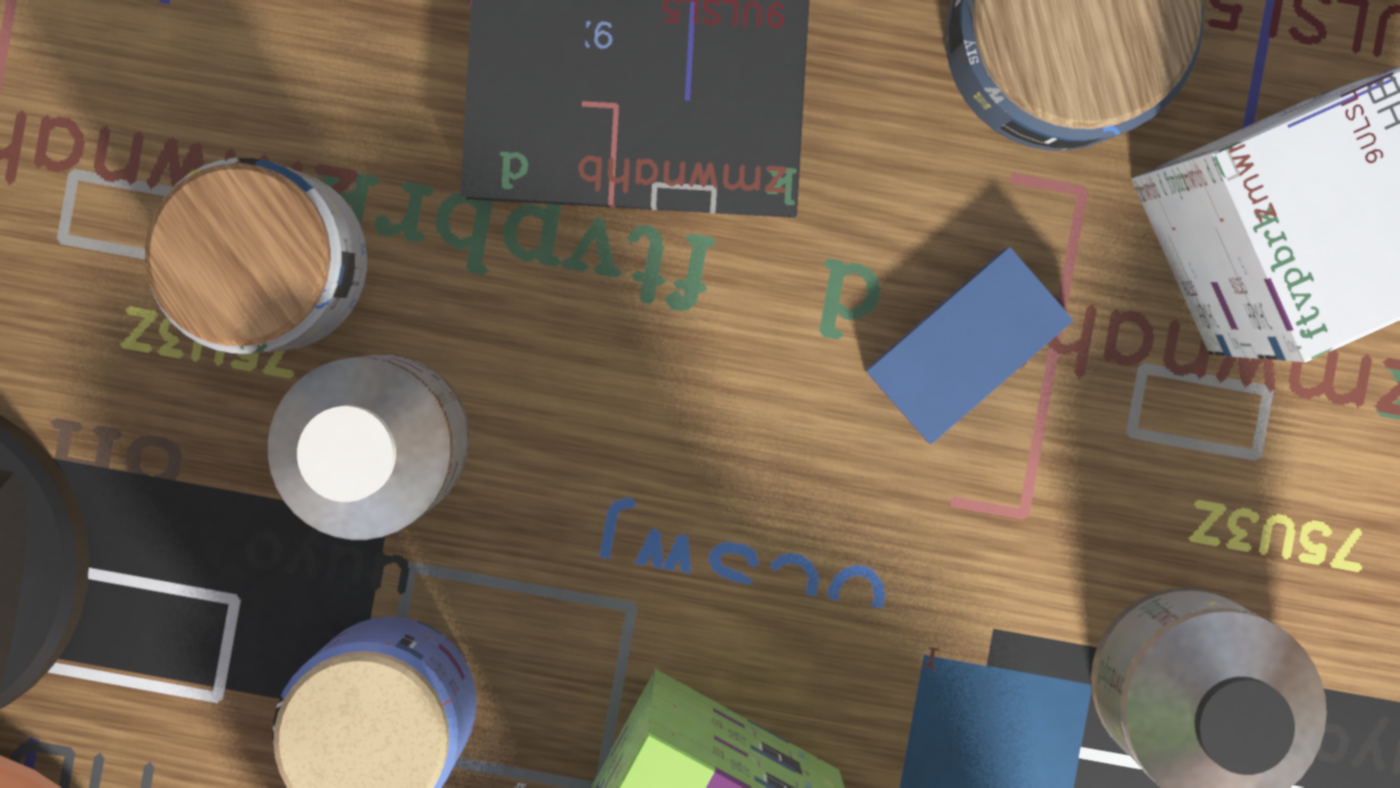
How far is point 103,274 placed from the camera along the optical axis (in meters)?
1.292

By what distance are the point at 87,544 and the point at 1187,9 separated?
16.94 inches

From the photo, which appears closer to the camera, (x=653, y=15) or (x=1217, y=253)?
(x=1217, y=253)

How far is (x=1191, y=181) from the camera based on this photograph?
1153 mm

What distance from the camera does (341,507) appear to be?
3.833 feet

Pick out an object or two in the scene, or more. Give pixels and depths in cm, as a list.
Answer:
- jar (376, 710): 117.0 cm
- block (969, 345): 126.9 cm

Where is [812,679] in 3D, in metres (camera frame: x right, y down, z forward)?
(0.040, 0.102, 1.295)

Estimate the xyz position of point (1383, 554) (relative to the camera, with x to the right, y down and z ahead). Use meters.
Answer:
(0.244, 0.057, 1.295)

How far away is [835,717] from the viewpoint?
129.6cm

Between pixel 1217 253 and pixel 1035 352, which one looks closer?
pixel 1217 253

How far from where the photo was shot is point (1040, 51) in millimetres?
1185

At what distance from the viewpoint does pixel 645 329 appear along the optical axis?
129.3 centimetres

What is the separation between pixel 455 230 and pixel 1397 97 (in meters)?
0.362

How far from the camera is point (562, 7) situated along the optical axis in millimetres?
1258

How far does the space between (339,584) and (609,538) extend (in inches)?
3.85

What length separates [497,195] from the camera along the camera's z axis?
1.259 metres

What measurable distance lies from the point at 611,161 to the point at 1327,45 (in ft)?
0.852

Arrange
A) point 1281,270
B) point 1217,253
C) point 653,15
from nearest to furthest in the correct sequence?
point 1281,270 < point 1217,253 < point 653,15
